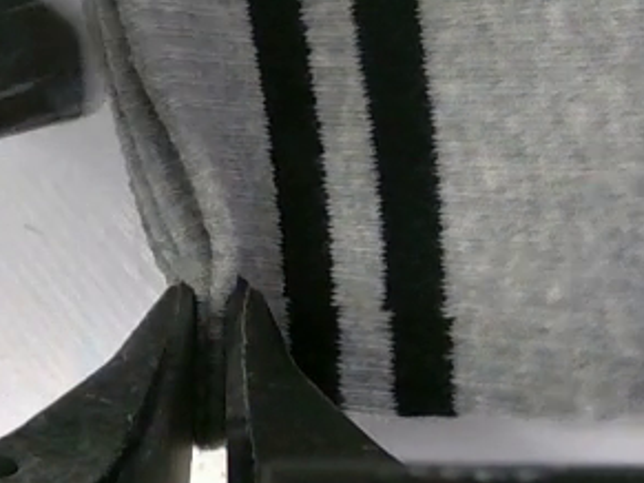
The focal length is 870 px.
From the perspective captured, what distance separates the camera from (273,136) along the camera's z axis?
142 mm

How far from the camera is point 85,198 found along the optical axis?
0.171m

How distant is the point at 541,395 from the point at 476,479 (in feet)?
0.345

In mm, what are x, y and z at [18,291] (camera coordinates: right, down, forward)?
(-65, 11, 182)

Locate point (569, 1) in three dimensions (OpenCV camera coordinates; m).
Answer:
(0.035, -0.034, 0.126)

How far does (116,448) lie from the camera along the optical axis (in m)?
0.080

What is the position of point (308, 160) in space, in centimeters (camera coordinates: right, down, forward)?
(-0.2, -1.3, 14.1)

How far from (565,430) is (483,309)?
0.023 m

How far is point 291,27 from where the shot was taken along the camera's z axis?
0.140 meters

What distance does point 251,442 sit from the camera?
0.273 ft

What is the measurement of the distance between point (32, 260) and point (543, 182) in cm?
10.6

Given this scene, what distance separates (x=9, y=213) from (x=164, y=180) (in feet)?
0.174

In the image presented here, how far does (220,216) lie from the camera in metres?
0.143

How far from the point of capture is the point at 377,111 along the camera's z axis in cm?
13.7

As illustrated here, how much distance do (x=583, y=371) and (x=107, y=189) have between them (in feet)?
0.304

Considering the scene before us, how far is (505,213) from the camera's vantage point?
0.433 ft

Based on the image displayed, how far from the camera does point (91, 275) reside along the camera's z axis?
0.173m

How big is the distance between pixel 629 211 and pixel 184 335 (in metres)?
0.065
